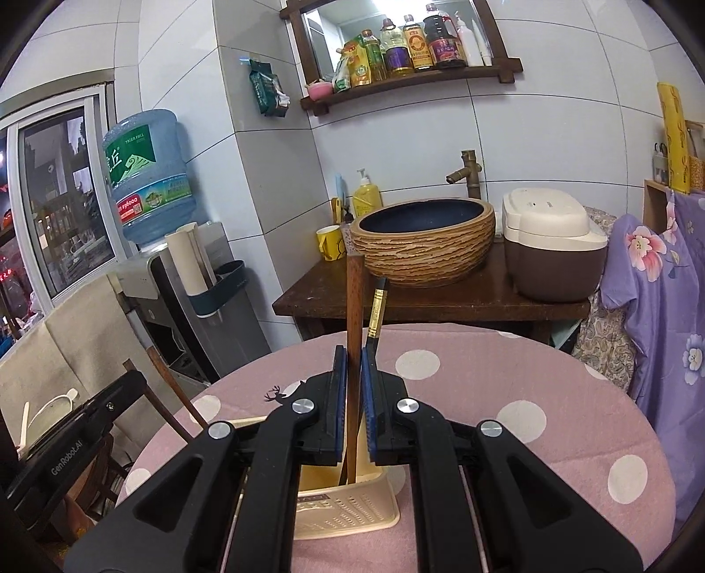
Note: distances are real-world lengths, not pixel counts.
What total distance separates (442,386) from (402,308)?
234 millimetres

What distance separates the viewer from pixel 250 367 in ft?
1.590

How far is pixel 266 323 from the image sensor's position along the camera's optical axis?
89.1cm

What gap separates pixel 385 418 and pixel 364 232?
56.6 cm

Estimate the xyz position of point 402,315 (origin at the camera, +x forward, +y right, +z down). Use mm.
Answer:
(570, 106, 65)

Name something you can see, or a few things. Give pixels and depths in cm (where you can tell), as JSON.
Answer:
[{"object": "brown wooden chopstick", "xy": [354, 300], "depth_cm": 11.9}, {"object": "yellow cup", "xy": [329, 243], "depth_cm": 89.6}, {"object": "purple floral cloth", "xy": [661, 273]}, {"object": "rice cooker", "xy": [551, 251], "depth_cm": 37.1}, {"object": "gold band", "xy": [378, 309]}]

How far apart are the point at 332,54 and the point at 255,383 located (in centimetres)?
106.4

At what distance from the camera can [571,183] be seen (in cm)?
64.3

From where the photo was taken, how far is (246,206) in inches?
26.85

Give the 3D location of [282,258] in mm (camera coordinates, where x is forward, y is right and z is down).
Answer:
(779, -209, -78)

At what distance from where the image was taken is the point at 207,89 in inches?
20.98

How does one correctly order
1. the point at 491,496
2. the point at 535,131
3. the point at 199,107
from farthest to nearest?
the point at 535,131 → the point at 199,107 → the point at 491,496

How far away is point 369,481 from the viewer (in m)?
0.126

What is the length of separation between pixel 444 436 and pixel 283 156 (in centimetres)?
86.5

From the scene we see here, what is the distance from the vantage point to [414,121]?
0.762 metres

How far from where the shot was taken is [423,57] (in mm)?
571

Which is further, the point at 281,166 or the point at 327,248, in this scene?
the point at 327,248

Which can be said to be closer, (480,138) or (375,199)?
(480,138)
